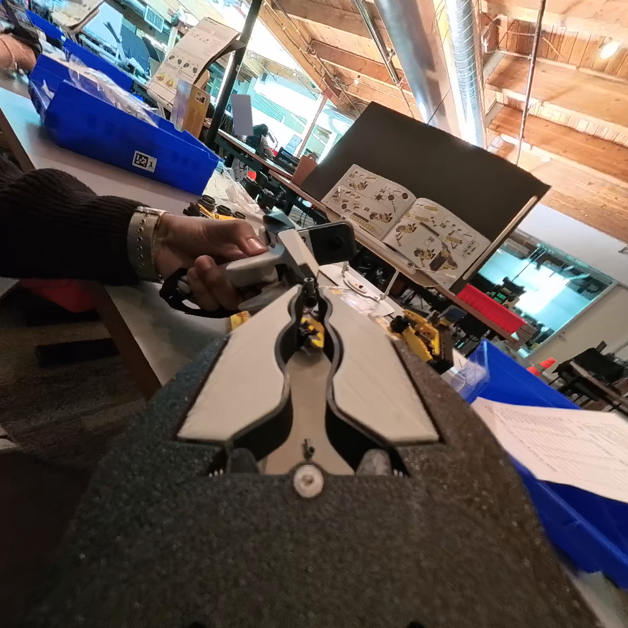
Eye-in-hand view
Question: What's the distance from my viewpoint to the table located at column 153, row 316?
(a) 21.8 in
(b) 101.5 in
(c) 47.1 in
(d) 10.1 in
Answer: (d) 10.1 in

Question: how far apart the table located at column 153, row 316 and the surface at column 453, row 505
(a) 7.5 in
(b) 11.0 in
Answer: (b) 11.0 in

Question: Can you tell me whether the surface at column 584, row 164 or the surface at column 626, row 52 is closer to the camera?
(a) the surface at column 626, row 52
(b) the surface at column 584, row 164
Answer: (a) the surface at column 626, row 52

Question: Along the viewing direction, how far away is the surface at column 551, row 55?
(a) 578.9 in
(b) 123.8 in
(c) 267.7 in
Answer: (b) 123.8 in

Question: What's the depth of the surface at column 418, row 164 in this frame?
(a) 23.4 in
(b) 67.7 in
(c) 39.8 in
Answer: (a) 23.4 in

